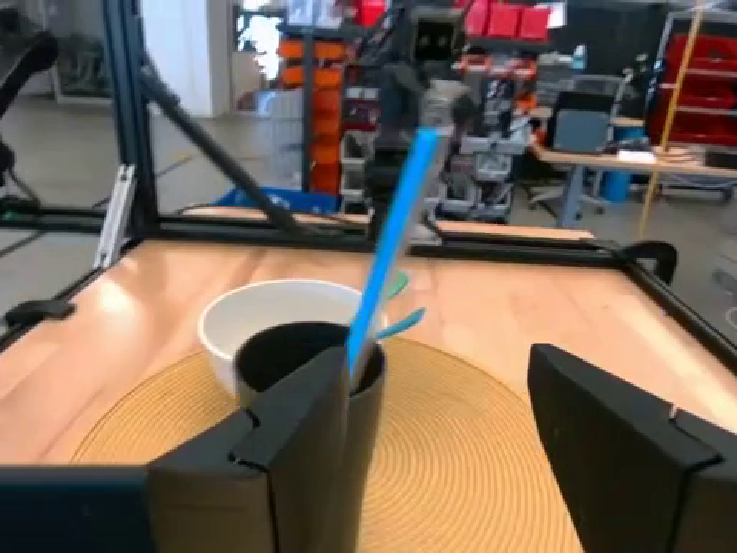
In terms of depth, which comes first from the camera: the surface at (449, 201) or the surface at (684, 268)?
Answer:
surface at (449, 201)
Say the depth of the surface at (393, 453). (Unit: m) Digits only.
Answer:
0.37
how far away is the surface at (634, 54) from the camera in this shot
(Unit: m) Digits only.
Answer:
4.11
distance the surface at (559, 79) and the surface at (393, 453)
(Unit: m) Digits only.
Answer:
3.78
